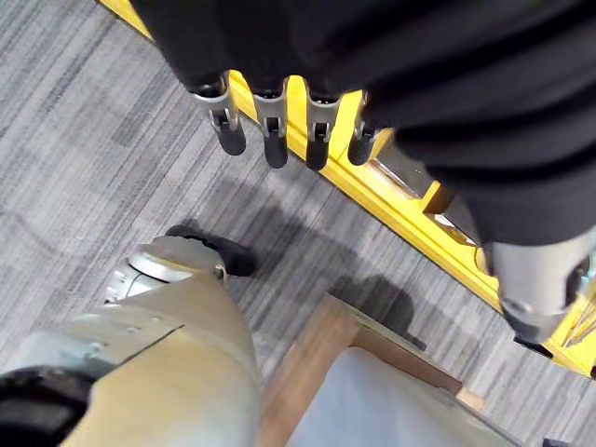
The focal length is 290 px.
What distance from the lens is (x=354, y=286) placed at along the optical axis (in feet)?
2.181

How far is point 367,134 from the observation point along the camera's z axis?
5.49 inches

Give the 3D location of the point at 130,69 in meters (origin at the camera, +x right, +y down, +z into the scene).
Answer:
(-0.313, -0.312, 0.524)

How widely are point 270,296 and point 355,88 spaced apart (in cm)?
58.7

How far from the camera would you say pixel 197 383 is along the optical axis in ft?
0.462

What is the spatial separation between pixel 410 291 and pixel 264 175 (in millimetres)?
434

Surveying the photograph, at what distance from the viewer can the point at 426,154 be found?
0.065 metres

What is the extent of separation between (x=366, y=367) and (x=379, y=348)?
2.07 inches

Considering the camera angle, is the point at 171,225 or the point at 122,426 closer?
the point at 122,426

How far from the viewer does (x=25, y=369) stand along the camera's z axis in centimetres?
10.9

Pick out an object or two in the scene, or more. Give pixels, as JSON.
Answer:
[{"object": "wooden board", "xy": [307, 364]}]

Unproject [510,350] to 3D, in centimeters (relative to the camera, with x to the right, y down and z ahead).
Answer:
(56.6, 29.9, 80.3)

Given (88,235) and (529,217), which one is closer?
(529,217)

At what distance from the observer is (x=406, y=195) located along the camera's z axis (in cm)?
42.2

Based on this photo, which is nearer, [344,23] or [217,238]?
[344,23]

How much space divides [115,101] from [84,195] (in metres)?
0.179

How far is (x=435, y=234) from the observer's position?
452 mm

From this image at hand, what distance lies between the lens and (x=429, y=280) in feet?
2.316
